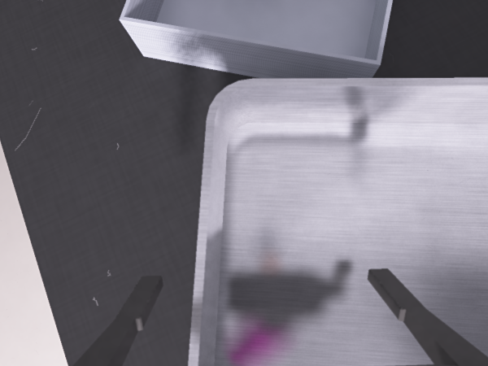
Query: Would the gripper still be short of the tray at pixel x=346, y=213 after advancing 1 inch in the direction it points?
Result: yes
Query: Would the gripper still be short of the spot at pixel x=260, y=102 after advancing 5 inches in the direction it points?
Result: no
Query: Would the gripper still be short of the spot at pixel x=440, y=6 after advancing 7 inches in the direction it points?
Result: no
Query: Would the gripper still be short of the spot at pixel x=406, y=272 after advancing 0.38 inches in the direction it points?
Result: yes
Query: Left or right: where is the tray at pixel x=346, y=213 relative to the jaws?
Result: right
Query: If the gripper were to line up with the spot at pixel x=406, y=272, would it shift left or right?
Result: right
